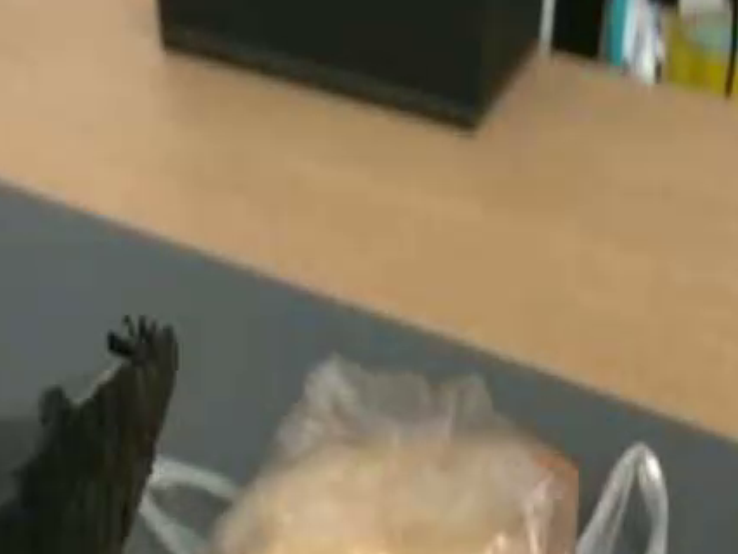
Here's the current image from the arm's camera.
- Which one is less deep in the scene, the point at (262, 229) or the point at (676, 416)?
- The point at (676, 416)
- Which one is more distant from the lens: the point at (227, 63) or the point at (200, 470)?
- The point at (227, 63)
- I need to know if the point at (375, 309) is closer than 100 millimetres to the camera.
- Nope
- Which one is farther, camera-wise: the point at (705, 360) or the point at (342, 116)?
- The point at (342, 116)
- Any idea how far the point at (676, 416) is from the point at (375, 309) (millimetres)?
- 118 millimetres
- Between the point at (262, 229) and the point at (705, 360), what's the distance (millimetres)?
- 188 millimetres
